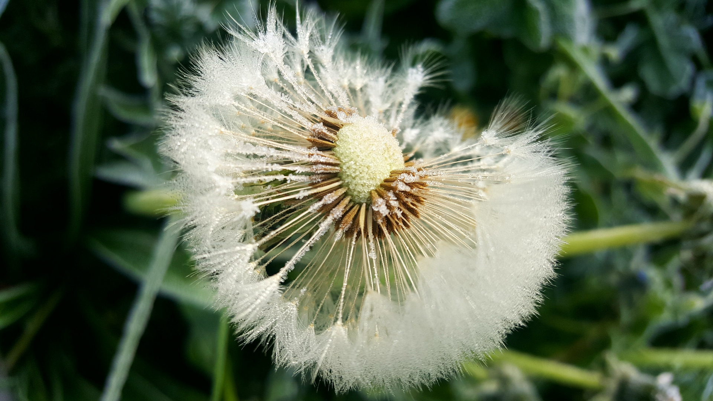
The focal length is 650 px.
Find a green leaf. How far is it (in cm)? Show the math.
Position in the image: (140, 258)
Endpoints: (94, 234), (212, 298)
Apparent size = √((212 - 94)² + (298 - 234)²) = 134 px
Physical size ≈ 1.9 cm
Depth = focal length × physical size / apparent size = 650 × 1.9 / 134 = 9.2 cm
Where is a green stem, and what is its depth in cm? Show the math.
Position in the image: (542, 370)
Endpoints: (465, 364), (603, 379)
Apparent size = √((603 - 465)² + (379 - 364)²) = 139 px
Physical size ≈ 2.1 cm
Depth = focal length × physical size / apparent size = 650 × 2.1 / 139 = 9.8 cm
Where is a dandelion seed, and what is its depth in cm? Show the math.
Position in the image: (359, 208)
Endpoints: (182, 93), (525, 319)
Apparent size = √((525 - 182)² + (319 - 93)²) = 411 px
Physical size ≈ 4.2 cm
Depth = focal length × physical size / apparent size = 650 × 4.2 / 411 = 6.6 cm
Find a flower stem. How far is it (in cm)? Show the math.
Position in the image: (617, 108)
Endpoints: (560, 38), (668, 175)
Apparent size = √((668 - 560)² + (175 - 38)²) = 174 px
Physical size ≈ 2.5 cm
Depth = focal length × physical size / apparent size = 650 × 2.5 / 174 = 9.3 cm
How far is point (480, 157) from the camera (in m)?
0.072
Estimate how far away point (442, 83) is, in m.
0.102
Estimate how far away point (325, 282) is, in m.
0.068
